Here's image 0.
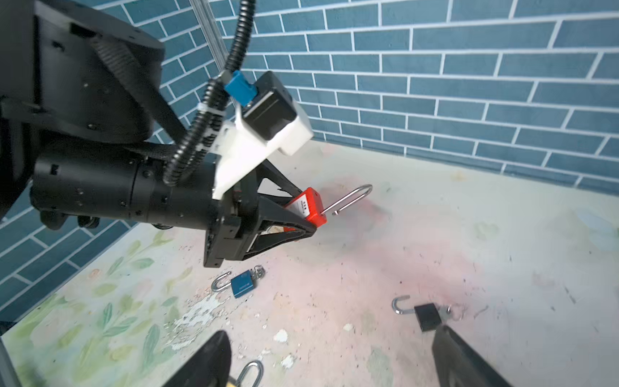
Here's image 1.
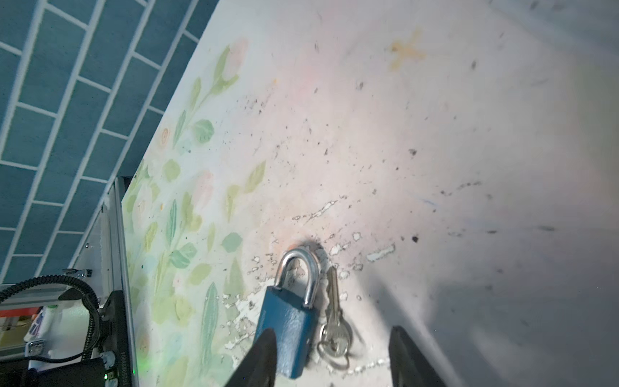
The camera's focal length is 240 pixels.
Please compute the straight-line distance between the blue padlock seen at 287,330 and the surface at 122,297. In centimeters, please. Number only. 30.8
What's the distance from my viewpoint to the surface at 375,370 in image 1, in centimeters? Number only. 11.3
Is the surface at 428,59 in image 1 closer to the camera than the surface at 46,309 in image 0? yes
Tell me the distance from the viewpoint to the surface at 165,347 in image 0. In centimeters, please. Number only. 39.7
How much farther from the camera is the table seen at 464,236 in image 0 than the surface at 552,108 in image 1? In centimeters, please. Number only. 31.6
